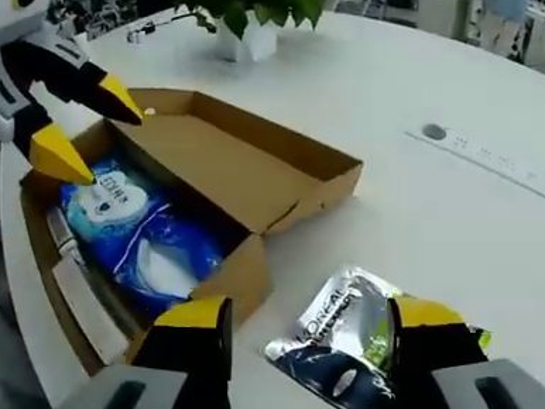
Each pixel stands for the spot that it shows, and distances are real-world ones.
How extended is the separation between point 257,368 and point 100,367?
122 mm

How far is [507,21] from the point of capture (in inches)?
58.79

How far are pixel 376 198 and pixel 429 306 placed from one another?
24.6 cm

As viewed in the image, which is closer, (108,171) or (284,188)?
(284,188)

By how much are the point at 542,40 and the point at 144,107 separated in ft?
9.712

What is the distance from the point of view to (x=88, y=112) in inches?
22.29

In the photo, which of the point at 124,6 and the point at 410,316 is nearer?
the point at 410,316

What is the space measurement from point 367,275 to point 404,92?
1.248 feet

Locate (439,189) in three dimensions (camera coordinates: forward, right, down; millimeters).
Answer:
(317, 199, -14)

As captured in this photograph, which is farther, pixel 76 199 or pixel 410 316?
pixel 76 199

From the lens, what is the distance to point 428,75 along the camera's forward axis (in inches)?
20.63

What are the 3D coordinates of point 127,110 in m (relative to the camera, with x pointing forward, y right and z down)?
(0.194, -0.109, -0.065)

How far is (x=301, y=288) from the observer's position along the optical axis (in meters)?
0.263

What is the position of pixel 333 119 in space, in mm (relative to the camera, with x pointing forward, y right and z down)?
(435, 93, -130)

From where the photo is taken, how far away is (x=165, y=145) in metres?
0.306

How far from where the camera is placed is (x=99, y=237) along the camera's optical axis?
0.871ft

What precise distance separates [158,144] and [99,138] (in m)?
0.120

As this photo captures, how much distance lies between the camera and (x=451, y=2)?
6.390 ft

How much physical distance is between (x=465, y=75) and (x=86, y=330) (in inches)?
30.34

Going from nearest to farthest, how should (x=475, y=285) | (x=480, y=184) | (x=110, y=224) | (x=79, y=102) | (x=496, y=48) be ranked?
(x=79, y=102) < (x=475, y=285) < (x=110, y=224) < (x=480, y=184) < (x=496, y=48)

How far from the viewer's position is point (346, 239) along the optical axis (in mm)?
292

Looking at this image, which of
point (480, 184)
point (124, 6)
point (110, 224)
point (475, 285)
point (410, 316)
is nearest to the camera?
point (410, 316)

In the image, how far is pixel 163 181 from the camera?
0.930ft
